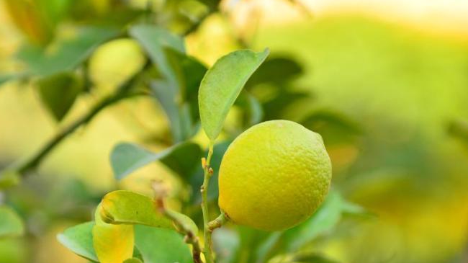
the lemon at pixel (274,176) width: 5.8 cm
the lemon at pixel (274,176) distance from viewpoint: 58.4 cm
